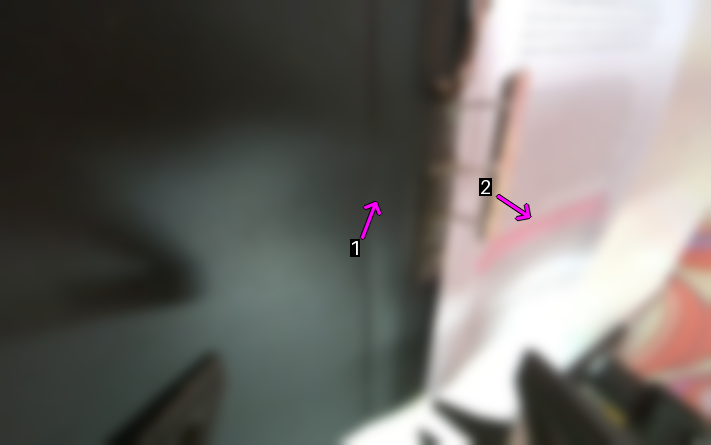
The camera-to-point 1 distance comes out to 13 cm.
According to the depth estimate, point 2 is 20 cm from the camera.
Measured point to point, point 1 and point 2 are 13 cm apart.
